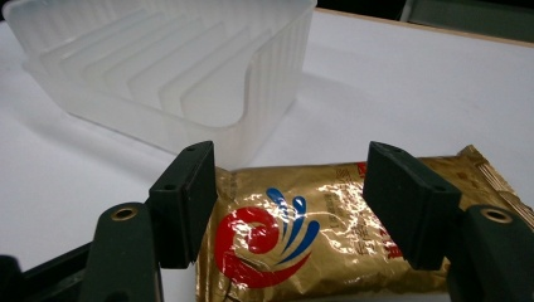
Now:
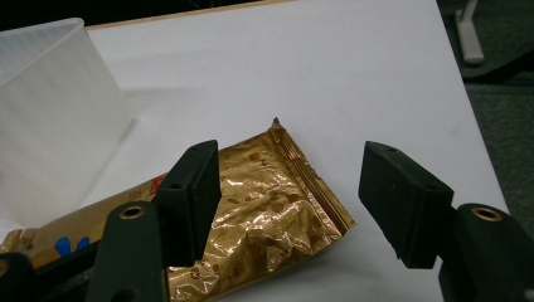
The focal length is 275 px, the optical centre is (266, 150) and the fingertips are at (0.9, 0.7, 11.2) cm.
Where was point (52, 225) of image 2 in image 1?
[252, 173]
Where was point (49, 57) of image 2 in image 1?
[295, 25]
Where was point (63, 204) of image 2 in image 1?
[245, 156]
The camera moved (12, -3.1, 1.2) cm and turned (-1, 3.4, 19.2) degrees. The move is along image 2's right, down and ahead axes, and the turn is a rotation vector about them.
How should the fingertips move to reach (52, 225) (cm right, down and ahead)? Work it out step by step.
Same point in image 1: (252, 173)
Lens distortion: small
Corrected for the turn = (252, 173) rotated by (1, -3.4, -19.2) degrees = (243, 174)
Disparity in x = 243 - 52 = 191 px
Pixels from centre = 243 - 266 = -23 px
Depth = (focal length * move right - pixels from centre * move ahead) / disparity = (275 * 12 - (-23) * 1.2) / 191 = (3300 - (-27.6)) / 191 = 3327.6 / 191 = 17.4 cm
Right of the camera ≈ -13.7 cm
Down from the camera ≈ 4.8 cm
From the fingertips = (right, down, depth) - fingertips = (-13.7, 4.8, 17.4) - (0.9, 0.7, 11.2) = (-14.6, 4.1, 6.2) cm
Would the fingertips close on that exact spot? no
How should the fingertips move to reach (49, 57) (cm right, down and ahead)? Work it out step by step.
Same point in image 1: (295, 25)
Lens distortion: small
Corrected for the turn = (295, 25) rotated by (1, -3.4, -19.2) degrees = (235, 19)
Disparity in x = 235 - 49 = 186 px
Pixels from centre = 235 - 266 = -31 px
Depth = (focal length * move right - pixels from centre * move ahead) / disparity = (275 * 12 - (-31) * 1.2) / 186 = (3300 - (-37.2)) / 186 = 3337.2 / 186 = 17.9 cm
Right of the camera ≈ -14.3 cm
Down from the camera ≈ -6.2 cm
From the fingertips = (right, down, depth) - fingertips = (-14.3, -6.2, 17.9) - (0.9, 0.7, 11.2) = (-15.2, -6.9, 6.7) cm
Would the fingertips close on that exact spot? no
